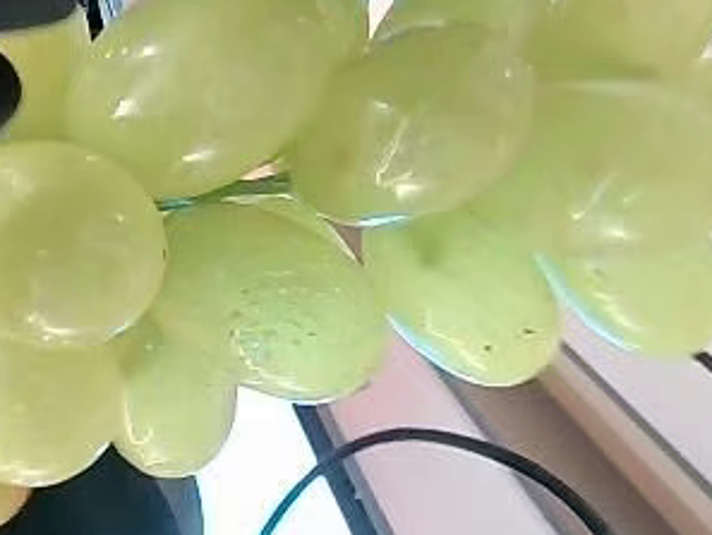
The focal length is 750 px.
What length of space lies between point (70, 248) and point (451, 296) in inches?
2.11

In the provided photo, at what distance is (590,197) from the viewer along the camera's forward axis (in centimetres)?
9.8

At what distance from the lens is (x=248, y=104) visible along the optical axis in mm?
86

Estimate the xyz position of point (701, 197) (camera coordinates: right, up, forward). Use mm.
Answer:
(41, 8, 96)

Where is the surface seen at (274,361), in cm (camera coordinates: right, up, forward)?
(-1.1, -1.3, 10.5)

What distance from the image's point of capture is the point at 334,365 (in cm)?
10.9

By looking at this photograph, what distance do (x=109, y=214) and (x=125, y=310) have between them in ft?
0.04

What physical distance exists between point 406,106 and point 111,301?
0.04 m

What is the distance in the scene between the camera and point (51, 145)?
90 millimetres

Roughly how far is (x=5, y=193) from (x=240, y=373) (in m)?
0.04

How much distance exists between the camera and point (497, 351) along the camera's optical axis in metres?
0.11

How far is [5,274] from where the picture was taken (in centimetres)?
8.2

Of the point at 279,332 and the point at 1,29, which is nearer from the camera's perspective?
the point at 1,29

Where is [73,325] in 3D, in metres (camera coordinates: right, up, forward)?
(-0.033, -0.007, 0.085)

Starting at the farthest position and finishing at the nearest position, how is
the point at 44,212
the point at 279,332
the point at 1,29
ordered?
1. the point at 279,332
2. the point at 44,212
3. the point at 1,29

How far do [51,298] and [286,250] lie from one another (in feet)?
0.10

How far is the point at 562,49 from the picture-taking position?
0.11 m

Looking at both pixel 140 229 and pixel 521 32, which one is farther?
pixel 521 32

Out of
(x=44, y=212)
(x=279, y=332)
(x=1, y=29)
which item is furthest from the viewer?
(x=279, y=332)

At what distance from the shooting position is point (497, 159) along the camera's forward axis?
89mm

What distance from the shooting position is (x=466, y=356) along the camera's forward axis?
114 mm

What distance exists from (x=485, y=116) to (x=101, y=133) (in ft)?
0.16
